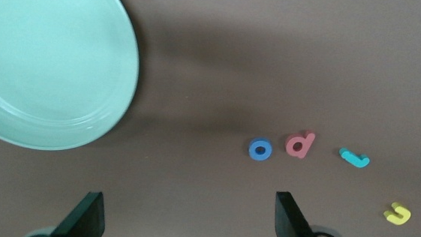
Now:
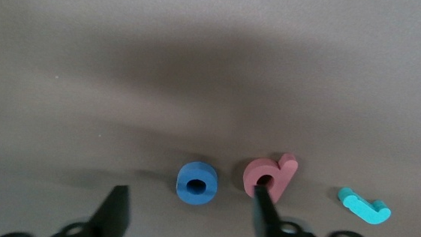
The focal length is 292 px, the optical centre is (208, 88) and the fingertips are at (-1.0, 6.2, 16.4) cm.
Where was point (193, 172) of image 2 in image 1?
[258, 142]
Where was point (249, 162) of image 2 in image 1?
[288, 135]
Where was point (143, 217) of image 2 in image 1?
[230, 167]
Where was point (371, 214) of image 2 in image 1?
[358, 162]
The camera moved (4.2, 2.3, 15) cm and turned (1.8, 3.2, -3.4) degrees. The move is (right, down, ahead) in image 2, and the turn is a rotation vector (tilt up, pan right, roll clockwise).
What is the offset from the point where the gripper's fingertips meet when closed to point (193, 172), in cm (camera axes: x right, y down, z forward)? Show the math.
In image 1: (258, 142)
Lens distortion: small
Without the rotation = (258, 142) rotated by (-1.8, -3.2, 3.4) degrees = (238, 153)
Shift in x = 238 - 193 = 45 px
Pixels from centre = 238 - 208 = 30 px
Depth = (focal length * move right - pixels from centre * move ahead) / shift = (292 * 4.2 - 30 * 15) / 45 = (1226.4 - 450) / 45 = 776.4 / 45 = 17.3 cm
Right of the camera = (x - centre x) * depth / focal length = (193 - 208) * 17.3 / 292 = -0.9 cm
Down from the camera = (y - centre y) * depth / focal length = (172 - 88) * 17.3 / 292 = 5.0 cm
From the fingertips = (right, down, depth) - fingertips = (-0.9, 5.0, 17.3) - (-1.0, 6.2, 16.4) = (0.1, -1.2, 0.9) cm
Between the fingers? maybe
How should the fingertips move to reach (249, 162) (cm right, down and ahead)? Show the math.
In image 1: (288, 135)
Lens distortion: small
Without the rotation = (288, 135) rotated by (-1.8, -3.2, 3.4) degrees = (268, 148)
Shift in x = 268 - 249 = 19 px
Pixels from centre = 268 - 208 = 60 px
Depth = (focal length * move right - pixels from centre * move ahead) / shift = (292 * 4.2 - 60 * 15) / 19 = (1226.4 - 900) / 19 = 326.4 / 19 = 17.2 cm
Right of the camera = (x - centre x) * depth / focal length = (249 - 208) * 17.2 / 292 = 2.4 cm
Down from the camera = (y - centre y) * depth / focal length = (162 - 88) * 17.2 / 292 = 4.4 cm
From the fingertips = (right, down, depth) - fingertips = (2.4, 4.4, 17.2) - (-1.0, 6.2, 16.4) = (3.4, -1.8, 0.8) cm
Between the fingers? maybe
